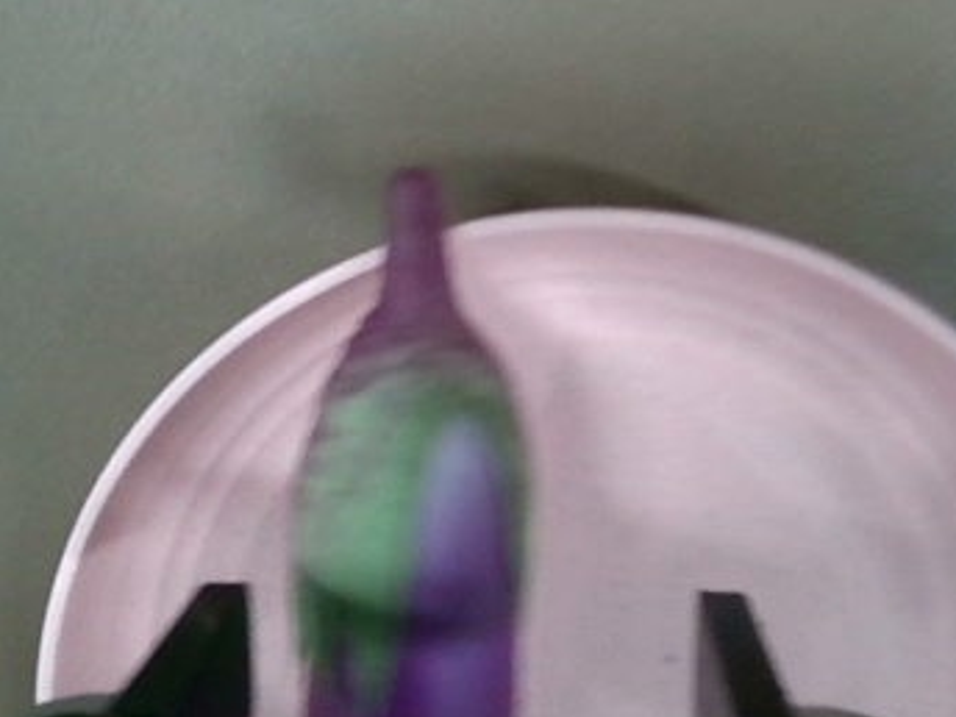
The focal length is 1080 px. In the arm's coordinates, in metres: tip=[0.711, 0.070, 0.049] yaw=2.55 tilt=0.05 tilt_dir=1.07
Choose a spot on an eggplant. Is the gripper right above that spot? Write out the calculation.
Eggplant: pixel (421, 593)
Going straight down, the gripper lands at: (471, 677)
Error right in the image ≈ -0.006 m
Error up in the image ≈ 0.019 m
Image right, in the arm's axes = (cos(yaw), sin(yaw)) = (cos(2.55), sin(2.55)) = (-0.830, 0.558)
Image up, in the arm's axes = (-sin(yaw), cos(yaw)) = (-0.558, -0.830)
Move = error right · image right + error up · image up = -0.006 · (-0.830, 0.558) + 0.019 · (-0.558, -0.830) = (-0.006, -0.019) m
Target = tip + move = (0.711, 0.070) + (-0.006, -0.019) = (0.705, 0.051) m
Length of the move = √((-0.006)² + (-0.019)²) = 0.01992 m
Lined up (within 0.02 m)? 0.01992 < 0.02, so yes
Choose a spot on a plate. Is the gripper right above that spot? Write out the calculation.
Plate: pixel (837, 454)
Going straight down, the gripper lands at: (471, 677)
Error right in the image ≈ 0.068 m
Error up in the image ≈ 0.021 m
Image right, in the arm's axes = (cos(yaw), sin(yaw)) = (cos(2.55), sin(2.55)) = (-0.830, 0.558)
Image up, in the arm's axes = (-sin(yaw), cos(yaw)) = (-0.558, -0.830)
Move = error right · image right + error up · image up = 0.068 · (-0.830, 0.558) + 0.021 · (-0.558, -0.830) = (-0.068, 0.021) m
Target = tip + move = (0.711, 0.070) + (-0.068, 0.021) = (0.643, 0.091) m
Length of the move = √((-0.068)² + 0.021²) = 0.071 m
Lined up (within 0.02 m)? 0.071 ≥ 0.02, so no
